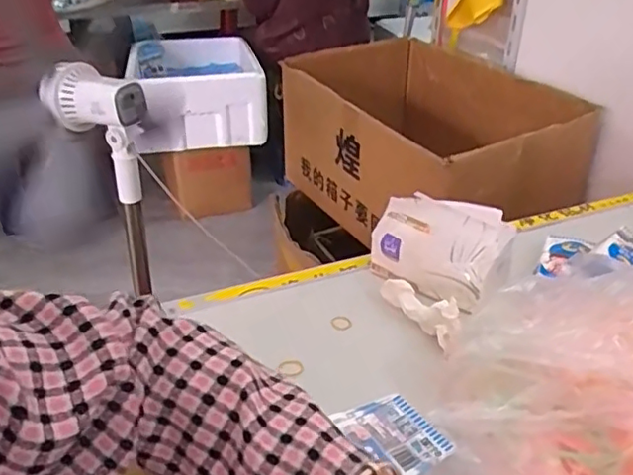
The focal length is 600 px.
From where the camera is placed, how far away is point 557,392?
0.421 metres

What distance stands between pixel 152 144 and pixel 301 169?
2.030ft

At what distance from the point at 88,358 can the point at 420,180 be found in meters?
0.647

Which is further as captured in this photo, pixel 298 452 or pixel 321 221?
pixel 321 221

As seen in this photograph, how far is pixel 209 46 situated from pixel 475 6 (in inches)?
40.38

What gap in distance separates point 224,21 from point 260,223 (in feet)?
4.154

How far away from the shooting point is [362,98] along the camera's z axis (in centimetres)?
132.6

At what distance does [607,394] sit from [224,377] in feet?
0.859

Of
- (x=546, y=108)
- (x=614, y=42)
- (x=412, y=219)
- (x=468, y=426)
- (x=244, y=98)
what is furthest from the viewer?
(x=244, y=98)

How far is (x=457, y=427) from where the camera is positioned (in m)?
0.452

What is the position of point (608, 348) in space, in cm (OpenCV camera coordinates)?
(18.7, 7.1, 38.5)

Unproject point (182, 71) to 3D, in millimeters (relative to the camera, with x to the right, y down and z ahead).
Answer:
(-419, -517, 1877)

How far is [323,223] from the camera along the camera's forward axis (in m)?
1.235

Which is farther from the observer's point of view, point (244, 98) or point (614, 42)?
point (244, 98)

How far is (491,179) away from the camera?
87.6 centimetres

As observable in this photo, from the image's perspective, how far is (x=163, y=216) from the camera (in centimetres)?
185.0

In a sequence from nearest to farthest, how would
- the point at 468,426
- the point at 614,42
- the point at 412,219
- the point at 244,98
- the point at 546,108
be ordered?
the point at 468,426
the point at 412,219
the point at 546,108
the point at 614,42
the point at 244,98

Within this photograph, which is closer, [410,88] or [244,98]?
[410,88]

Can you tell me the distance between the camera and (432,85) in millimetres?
1278

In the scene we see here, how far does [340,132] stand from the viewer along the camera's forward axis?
1.028 m

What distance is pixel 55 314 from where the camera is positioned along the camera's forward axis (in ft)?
0.983

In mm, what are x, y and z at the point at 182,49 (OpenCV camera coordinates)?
(-436, -609, 1953)

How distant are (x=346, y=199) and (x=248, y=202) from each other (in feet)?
3.402
